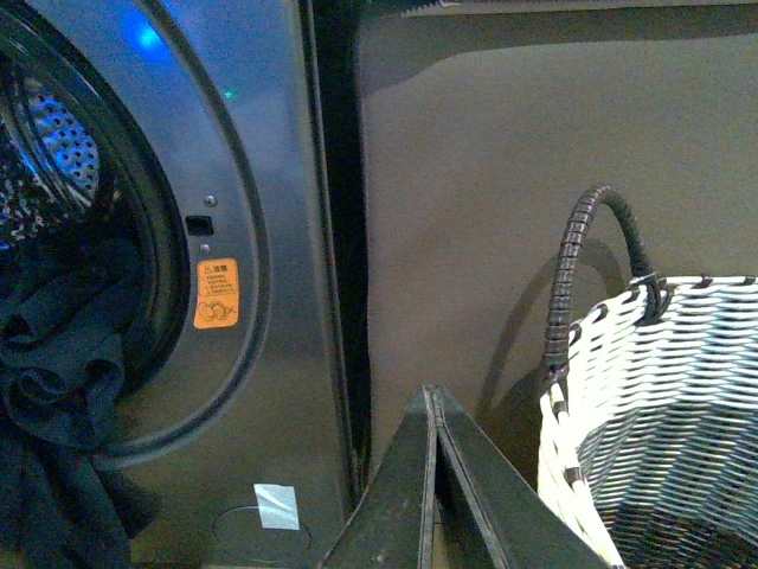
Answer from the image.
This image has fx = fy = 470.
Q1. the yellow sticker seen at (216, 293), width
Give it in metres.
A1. 0.034 metres

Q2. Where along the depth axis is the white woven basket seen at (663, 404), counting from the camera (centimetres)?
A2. 39.9 centimetres

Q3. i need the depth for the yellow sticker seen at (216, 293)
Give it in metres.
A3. 0.369 metres

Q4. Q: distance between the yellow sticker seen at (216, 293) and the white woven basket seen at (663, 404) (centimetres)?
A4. 38.4 centimetres

